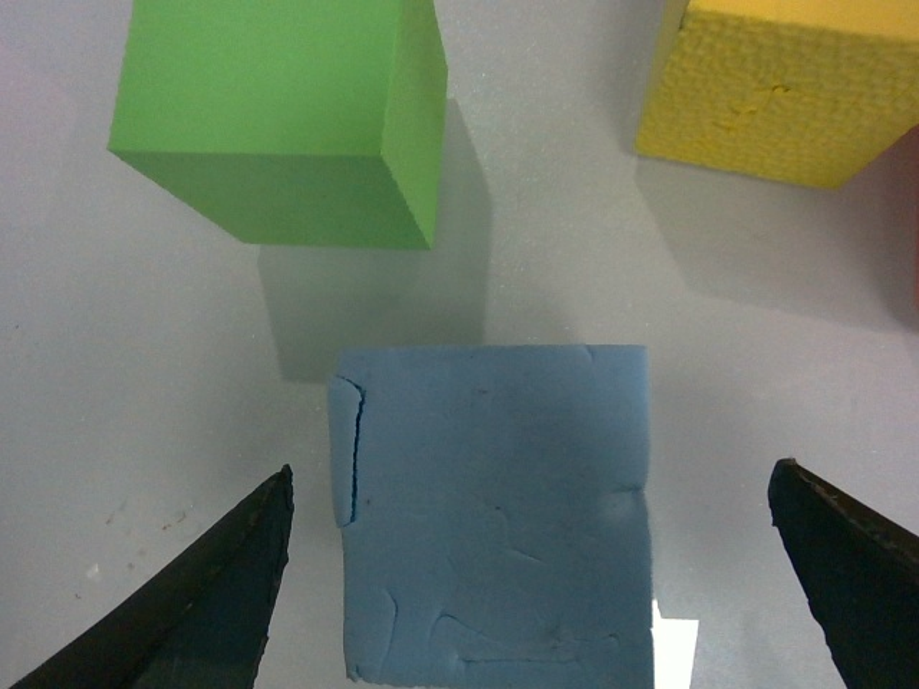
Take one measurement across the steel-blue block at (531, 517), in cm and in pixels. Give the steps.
Physical span: about 5.6 cm
Endpoints: (336, 521), (648, 516)
Span in the image = sqrt((648 - 336)^2 + (521 - 516)^2) = 312 px
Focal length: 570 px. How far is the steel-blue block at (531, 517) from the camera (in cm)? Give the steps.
Depth = focal length * physical span / span in the image = 570 * 5.6 / 312 = 10.2 cm
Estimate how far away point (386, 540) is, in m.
0.105
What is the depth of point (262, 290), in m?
0.189
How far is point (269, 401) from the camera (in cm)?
18.4
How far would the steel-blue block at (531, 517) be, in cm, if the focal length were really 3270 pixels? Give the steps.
Depth = focal length * physical span / span in the image = 3270 * 5.6 / 312 = 58.7 cm
